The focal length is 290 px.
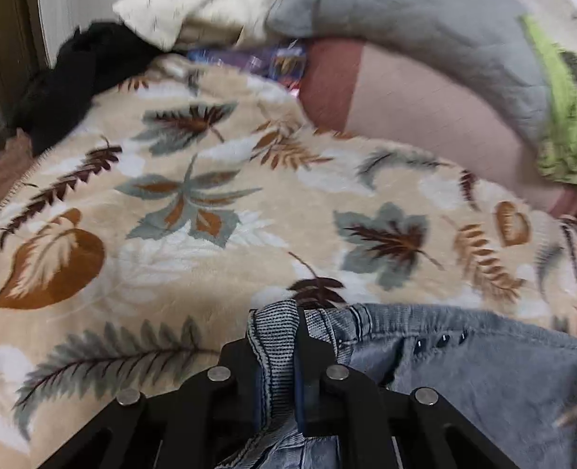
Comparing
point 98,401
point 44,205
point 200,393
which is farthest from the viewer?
point 44,205

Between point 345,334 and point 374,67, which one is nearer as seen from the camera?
point 345,334

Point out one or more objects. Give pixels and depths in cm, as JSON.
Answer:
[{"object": "beige leaf-print blanket", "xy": [189, 220], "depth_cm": 30.8}, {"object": "grey quilted cushion", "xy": [406, 12], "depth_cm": 34.6}, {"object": "black garment", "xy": [80, 74], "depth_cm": 34.4}, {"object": "cream pillow", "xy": [189, 7], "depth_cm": 36.6}]

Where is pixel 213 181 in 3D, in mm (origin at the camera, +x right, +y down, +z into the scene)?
(-92, -66, 348)

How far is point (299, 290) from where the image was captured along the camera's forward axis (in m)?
0.292

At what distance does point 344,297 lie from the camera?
0.979 feet

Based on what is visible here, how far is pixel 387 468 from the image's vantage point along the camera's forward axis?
0.041 m

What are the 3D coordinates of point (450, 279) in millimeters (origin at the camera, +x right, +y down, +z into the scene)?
(220, 58, 346)

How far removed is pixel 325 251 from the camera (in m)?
0.330

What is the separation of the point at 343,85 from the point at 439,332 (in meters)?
0.449

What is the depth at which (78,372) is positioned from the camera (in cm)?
18.7

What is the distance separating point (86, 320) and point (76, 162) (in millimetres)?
245

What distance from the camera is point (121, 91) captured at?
0.422 meters

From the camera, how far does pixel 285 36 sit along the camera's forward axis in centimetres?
42.5

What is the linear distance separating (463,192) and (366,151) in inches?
8.19

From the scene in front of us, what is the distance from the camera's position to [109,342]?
8.45 inches

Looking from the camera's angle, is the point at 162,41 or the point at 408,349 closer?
the point at 408,349

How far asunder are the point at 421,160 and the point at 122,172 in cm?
50.1
